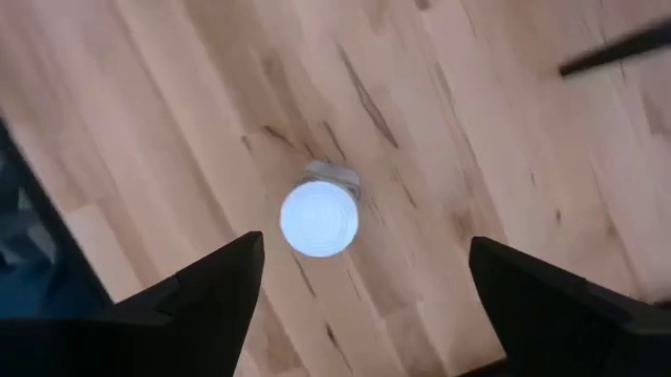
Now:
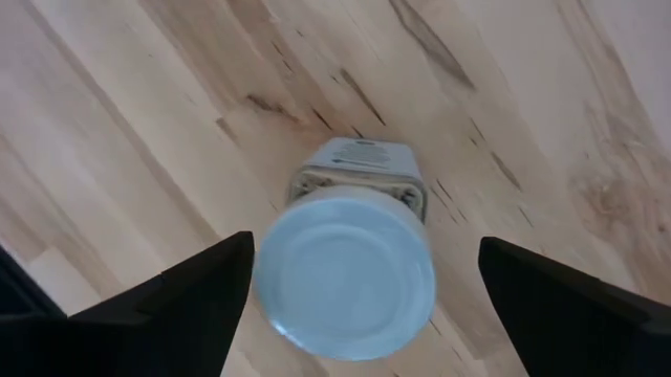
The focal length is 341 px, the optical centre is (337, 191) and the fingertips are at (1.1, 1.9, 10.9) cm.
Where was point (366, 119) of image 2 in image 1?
[334, 153]
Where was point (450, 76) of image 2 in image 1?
[385, 138]
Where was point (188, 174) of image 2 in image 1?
[213, 168]
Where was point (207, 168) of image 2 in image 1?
[227, 166]
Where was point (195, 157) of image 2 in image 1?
[221, 158]
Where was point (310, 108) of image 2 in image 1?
[302, 140]
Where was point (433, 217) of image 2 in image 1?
[365, 218]
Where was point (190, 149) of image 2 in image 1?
[218, 152]
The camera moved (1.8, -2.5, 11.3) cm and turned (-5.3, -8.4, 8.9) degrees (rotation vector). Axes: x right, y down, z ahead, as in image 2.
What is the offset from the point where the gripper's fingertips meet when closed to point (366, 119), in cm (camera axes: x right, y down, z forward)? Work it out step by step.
In image 1: (334, 153)
Lens distortion: small
Corrected for the turn = (334, 153) rotated by (5.3, 8.4, -8.9) degrees = (376, 117)
Disparity in x = 376 - 366 = 10 px
Pixels from centre = 376 - 337 = 39 px
Depth = (focal length × move right - pixels from centre × move ahead) / disparity = (341 × 1.8 - 39 × 11.3) / 10 = (613.8 - 440.7) / 10 = 173.1 / 10 = 17.3 cm
Right of the camera = (x - centre x) × depth / focal length = (366 - 337) × 17.3 / 341 = 1.5 cm
Down from the camera = (y - centre y) × depth / focal length = (119 - 191) × 17.3 / 341 = -3.7 cm
From the fingertips = (right, down, depth) - fingertips = (1.5, -3.7, 17.3) - (1.1, 1.9, 10.9) = (0.4, -5.6, 6.4) cm
Between the fingers? no
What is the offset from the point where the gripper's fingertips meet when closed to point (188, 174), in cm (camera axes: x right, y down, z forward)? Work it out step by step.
In image 1: (213, 168)
Lens distortion: small
Corrected for the turn = (213, 168) rotated by (5.3, 8.4, -8.9) degrees = (262, 153)
Disparity in x = 262 - 188 = 74 px
Pixels from centre = 262 - 337 = -75 px
Depth = (focal length × move right - pixels from centre × move ahead) / disparity = (341 × 1.8 - (-75) × 11.3) / 74 = (613.8 - (-847.5)) / 74 = 1461.3 / 74 = 19.7 cm
Right of the camera = (x - centre x) × depth / focal length = (188 - 337) × 19.7 / 341 = -8.6 cm
Down from the camera = (y - centre y) × depth / focal length = (174 - 191) × 19.7 / 341 = -1.0 cm
From the fingertips = (right, down, depth) - fingertips = (-8.6, -1.0, 19.7) - (1.1, 1.9, 10.9) = (-9.7, -2.9, 8.8) cm
Between the fingers? no
